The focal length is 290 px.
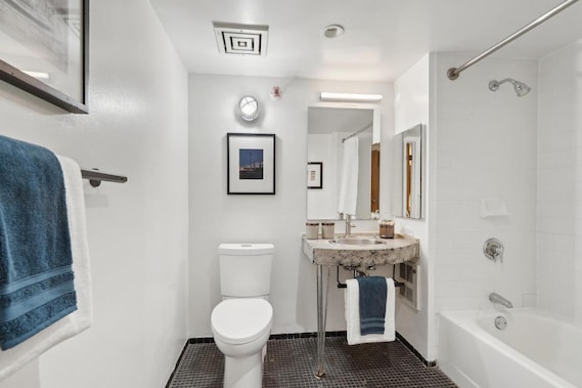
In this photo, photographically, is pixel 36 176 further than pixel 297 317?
No

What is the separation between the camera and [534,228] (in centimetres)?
217

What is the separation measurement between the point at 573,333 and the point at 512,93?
1.65 meters

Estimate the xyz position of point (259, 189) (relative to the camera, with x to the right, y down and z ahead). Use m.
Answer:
(-0.27, -0.03, 2.41)

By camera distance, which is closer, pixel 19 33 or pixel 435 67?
pixel 19 33

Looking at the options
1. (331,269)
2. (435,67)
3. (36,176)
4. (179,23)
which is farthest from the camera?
(331,269)

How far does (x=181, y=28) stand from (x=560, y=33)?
2352mm

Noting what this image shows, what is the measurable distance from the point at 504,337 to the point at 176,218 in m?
2.43

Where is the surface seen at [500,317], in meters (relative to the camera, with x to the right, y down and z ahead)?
(1.46, 0.86, 2.02)

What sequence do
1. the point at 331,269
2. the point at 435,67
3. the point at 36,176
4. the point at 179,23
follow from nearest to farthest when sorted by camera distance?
the point at 36,176 → the point at 179,23 → the point at 435,67 → the point at 331,269

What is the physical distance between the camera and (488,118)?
2.12 meters

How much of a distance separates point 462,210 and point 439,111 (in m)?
0.73

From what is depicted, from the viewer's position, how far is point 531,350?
198 centimetres

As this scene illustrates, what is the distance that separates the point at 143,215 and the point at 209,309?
127cm

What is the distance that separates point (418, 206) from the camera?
216cm

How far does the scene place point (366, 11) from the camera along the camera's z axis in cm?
160

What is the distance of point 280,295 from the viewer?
2.45m

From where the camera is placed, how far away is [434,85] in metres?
2.07

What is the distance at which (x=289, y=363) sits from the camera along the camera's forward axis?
208cm

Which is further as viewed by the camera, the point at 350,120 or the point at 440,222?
the point at 350,120

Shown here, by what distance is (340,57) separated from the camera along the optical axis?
2.12 metres

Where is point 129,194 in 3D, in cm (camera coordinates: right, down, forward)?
(-73, 0, 128)

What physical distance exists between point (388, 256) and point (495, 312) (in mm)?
909
